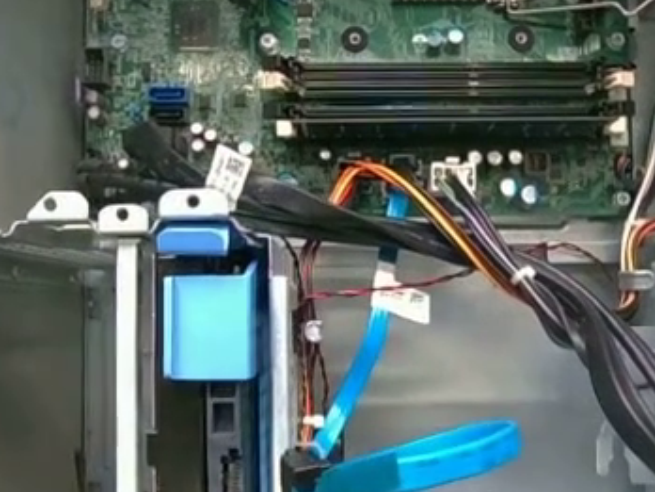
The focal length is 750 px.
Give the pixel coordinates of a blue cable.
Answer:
(405, 474)

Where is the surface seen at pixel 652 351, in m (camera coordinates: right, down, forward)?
(0.111, 0.036, 0.249)

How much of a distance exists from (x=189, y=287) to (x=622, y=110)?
8.38 inches

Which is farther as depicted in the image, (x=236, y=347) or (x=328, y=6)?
(x=328, y=6)

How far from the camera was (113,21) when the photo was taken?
34.1 cm

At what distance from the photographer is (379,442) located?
34.0 centimetres

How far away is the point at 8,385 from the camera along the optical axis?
0.26 meters

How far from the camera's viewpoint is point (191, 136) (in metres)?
0.33

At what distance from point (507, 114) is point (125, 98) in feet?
0.55

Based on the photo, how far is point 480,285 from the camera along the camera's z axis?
0.34 m

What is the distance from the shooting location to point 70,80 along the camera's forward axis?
0.32 metres

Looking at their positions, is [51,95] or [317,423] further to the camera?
[51,95]

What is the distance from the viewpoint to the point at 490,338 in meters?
0.34

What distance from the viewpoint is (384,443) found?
0.34 meters

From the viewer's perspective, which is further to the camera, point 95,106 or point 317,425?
point 95,106

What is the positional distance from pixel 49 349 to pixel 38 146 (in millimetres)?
82

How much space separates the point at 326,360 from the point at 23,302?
13.1 cm

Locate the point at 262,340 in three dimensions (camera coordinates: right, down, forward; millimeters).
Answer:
(-17, 25, 199)
